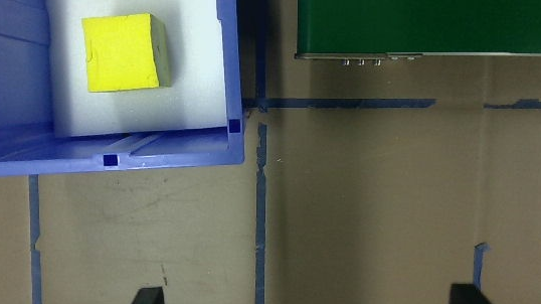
[request] How wide should I open the fingers to get around the yellow foam block?
A. 14.1 centimetres B. 7.1 centimetres
[reply] B.
[request] What's the camera depth reading for the yellow foam block?
A. 39.6 centimetres B. 65.7 centimetres
[reply] A.
